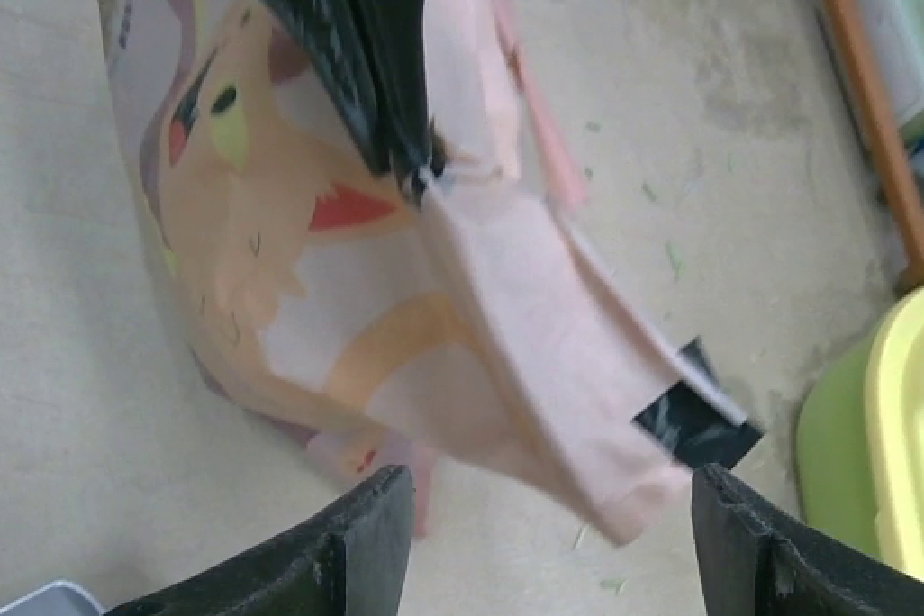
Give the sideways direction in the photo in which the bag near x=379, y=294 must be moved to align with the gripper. right
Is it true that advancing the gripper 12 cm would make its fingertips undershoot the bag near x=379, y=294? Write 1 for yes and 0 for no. 0
